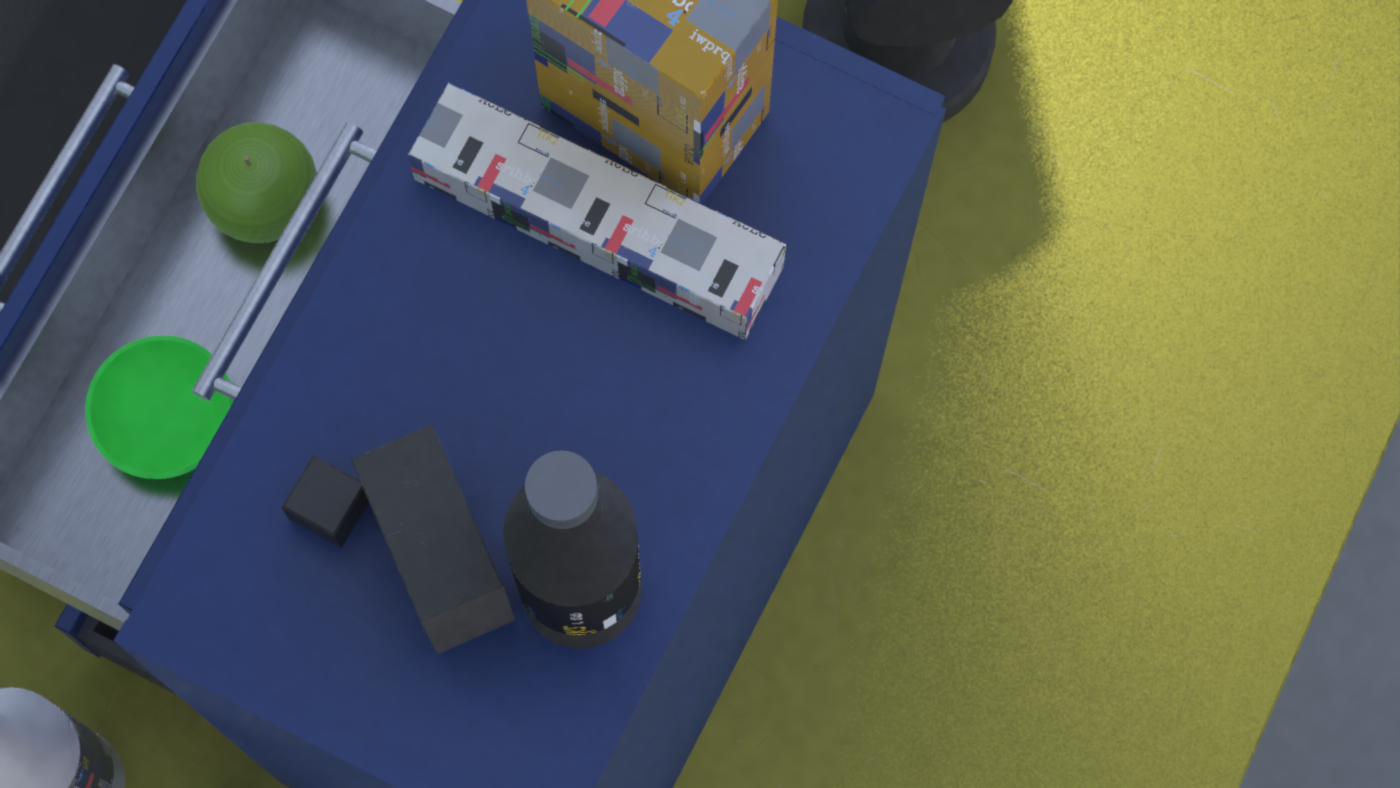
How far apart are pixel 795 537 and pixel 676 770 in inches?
7.11

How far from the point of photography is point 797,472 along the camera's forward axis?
5.466 feet

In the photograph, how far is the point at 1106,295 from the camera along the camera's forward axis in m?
2.04

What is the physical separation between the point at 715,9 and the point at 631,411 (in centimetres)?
22.4

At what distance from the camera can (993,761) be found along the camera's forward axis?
1.95 m

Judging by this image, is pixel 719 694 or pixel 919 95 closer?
pixel 919 95

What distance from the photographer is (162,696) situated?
6.443 feet

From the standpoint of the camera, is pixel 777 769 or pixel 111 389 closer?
pixel 111 389

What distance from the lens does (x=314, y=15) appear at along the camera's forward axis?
1.71 meters

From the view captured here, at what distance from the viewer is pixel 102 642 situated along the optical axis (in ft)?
6.16

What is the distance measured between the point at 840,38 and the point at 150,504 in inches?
26.82

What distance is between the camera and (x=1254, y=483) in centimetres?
200.6

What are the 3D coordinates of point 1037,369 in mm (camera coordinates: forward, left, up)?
(2027, -245, 18)

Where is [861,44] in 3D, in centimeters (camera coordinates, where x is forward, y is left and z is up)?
(201.7, -11.6, 25.2)

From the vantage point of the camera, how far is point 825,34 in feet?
6.74

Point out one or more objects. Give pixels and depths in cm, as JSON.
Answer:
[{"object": "box", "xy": [433, 539], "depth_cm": 130.6}]

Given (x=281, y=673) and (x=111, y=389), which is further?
(x=111, y=389)

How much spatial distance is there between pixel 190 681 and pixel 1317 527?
3.043 ft
